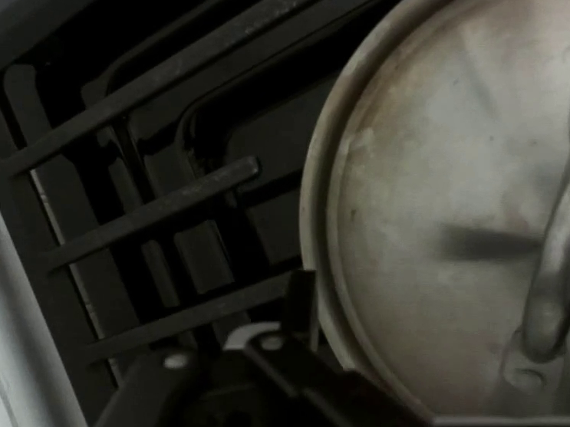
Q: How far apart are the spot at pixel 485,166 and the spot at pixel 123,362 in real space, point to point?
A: 20.8 cm.
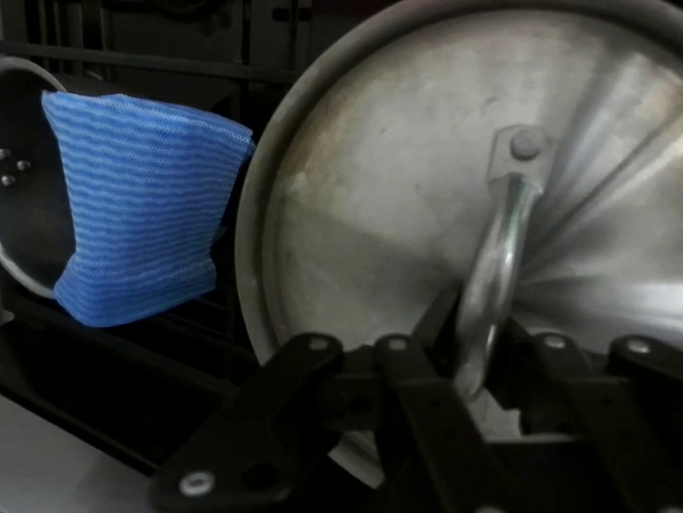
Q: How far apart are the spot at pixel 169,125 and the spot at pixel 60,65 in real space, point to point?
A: 23.3 cm.
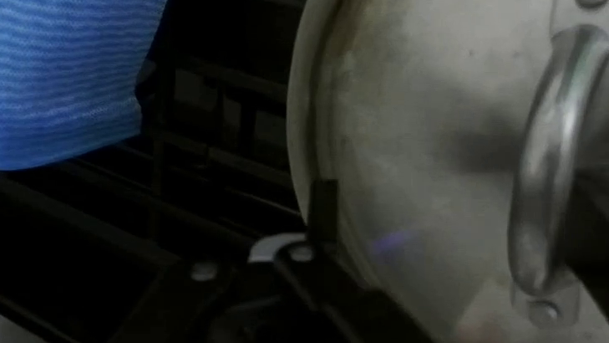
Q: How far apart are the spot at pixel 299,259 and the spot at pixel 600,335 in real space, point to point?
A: 11.2 cm.
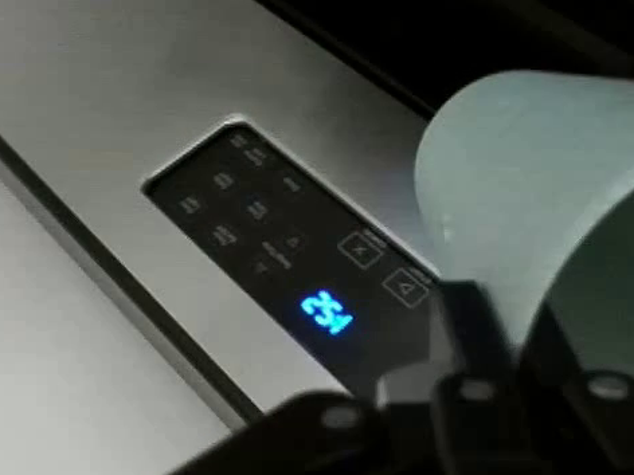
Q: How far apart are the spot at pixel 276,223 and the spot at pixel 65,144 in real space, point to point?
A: 12.6 cm.
